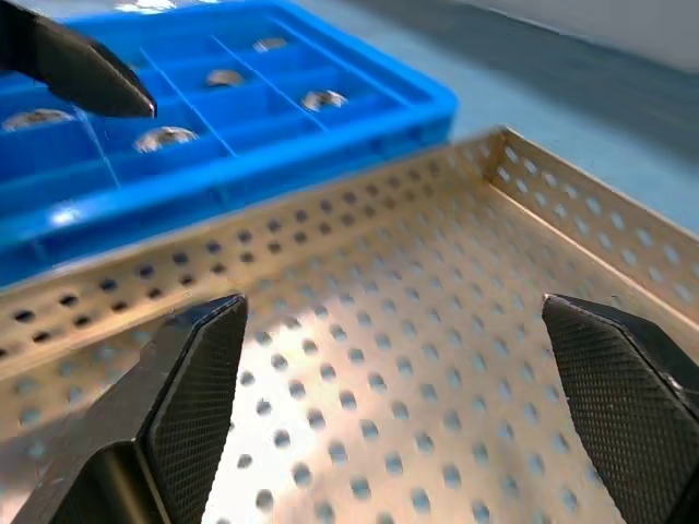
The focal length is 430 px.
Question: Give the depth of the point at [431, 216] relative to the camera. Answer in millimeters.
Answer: 263 millimeters

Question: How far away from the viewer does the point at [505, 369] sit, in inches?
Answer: 7.5 inches

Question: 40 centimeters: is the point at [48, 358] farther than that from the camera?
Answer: no

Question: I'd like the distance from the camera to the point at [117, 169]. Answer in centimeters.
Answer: 21.7 centimeters

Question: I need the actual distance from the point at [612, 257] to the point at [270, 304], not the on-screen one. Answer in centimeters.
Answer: 19.0 centimeters

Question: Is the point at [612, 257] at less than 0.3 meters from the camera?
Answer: yes

